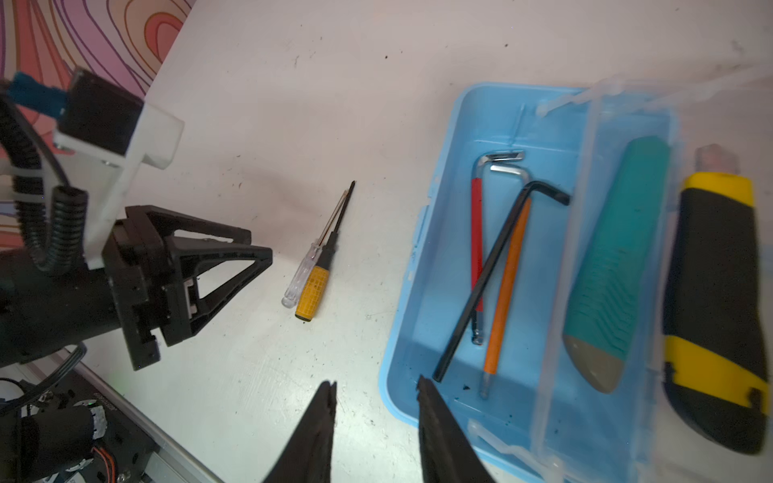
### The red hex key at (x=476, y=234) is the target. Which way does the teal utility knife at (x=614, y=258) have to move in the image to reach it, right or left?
Left

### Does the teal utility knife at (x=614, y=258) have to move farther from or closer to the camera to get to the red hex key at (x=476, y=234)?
Farther

